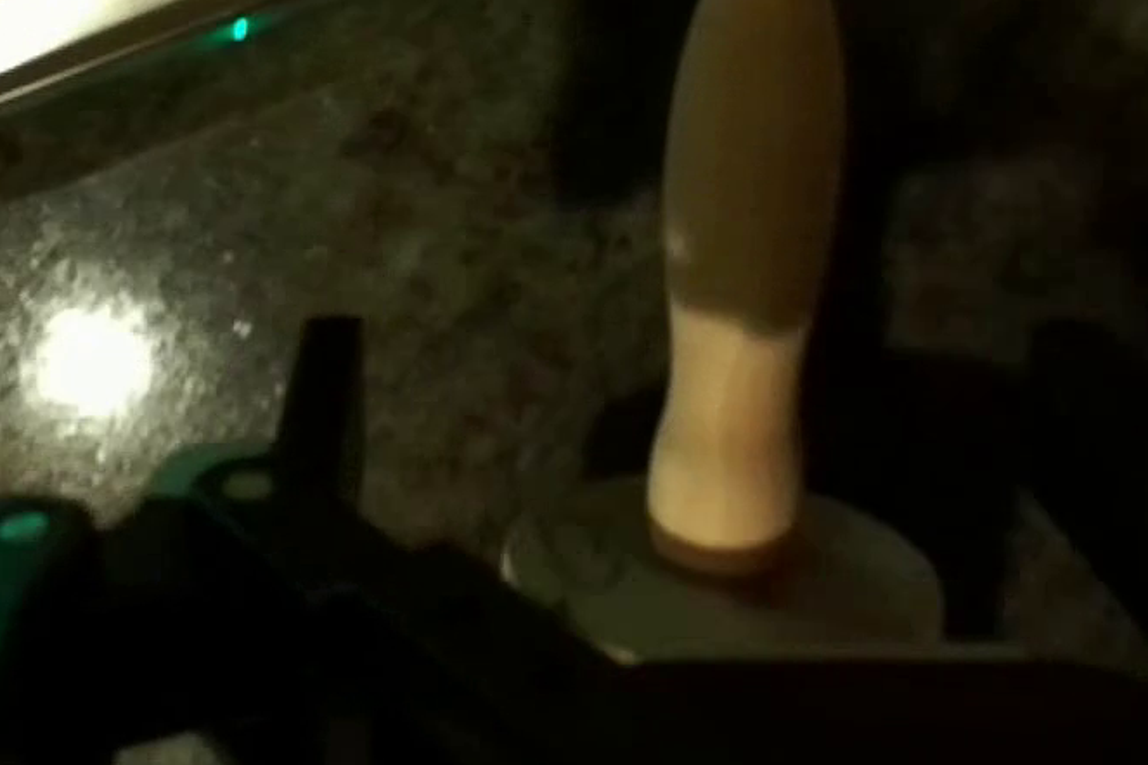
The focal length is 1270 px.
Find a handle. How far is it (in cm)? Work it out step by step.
Pixel: (757, 111)
Edges: (665, 252), (822, 268)
Span in the image = sqrt((822 - 665)^2 + (268 - 252)^2) = 158 px
Actual span ≈ 2.1 cm
Depth = focal length * actual span / span in the image = 1270 * 2.1 / 158 = 16.9 cm
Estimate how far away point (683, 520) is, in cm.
17.8
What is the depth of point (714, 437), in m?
0.18
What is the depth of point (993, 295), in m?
0.20
